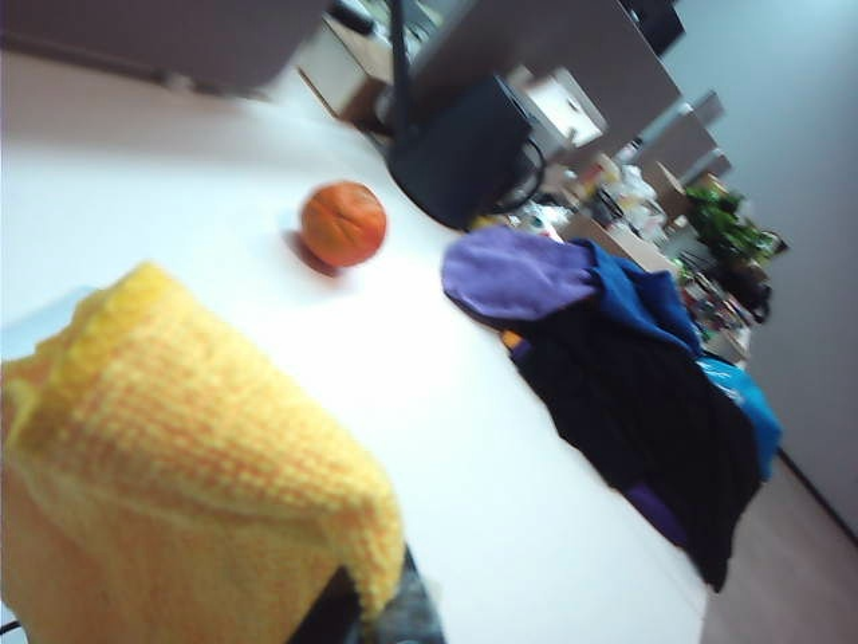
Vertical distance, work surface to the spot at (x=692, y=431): 10.3 centimetres.
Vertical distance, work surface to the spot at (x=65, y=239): 0.0 centimetres.
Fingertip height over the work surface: 21.6 centimetres.
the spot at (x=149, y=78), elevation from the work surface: 0.0 centimetres.
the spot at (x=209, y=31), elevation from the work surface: 6.7 centimetres.
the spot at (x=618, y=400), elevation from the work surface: 6.4 centimetres.
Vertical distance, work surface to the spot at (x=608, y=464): 1.5 centimetres.
